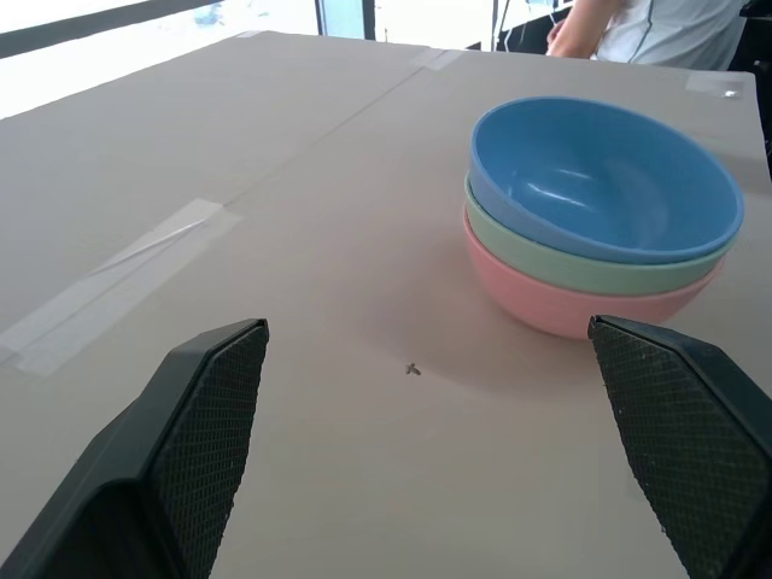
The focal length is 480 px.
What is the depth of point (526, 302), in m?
0.245
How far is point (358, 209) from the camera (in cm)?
38.4
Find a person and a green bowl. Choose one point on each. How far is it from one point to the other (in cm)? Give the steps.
Person: pixel (639, 27), depth ≈ 88.7 cm
Green bowl: pixel (579, 264), depth ≈ 21.0 cm
Offset across the image ≈ 63.2 cm
Depth offset = 88.7 - 21.0 = 67.7 cm
Total distance = √(offset across the image² + depth offset²) = √(63.2² + 67.7²) = 92.6 cm
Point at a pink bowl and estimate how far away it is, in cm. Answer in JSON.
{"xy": [549, 303], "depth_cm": 23.4}
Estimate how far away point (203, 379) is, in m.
0.071
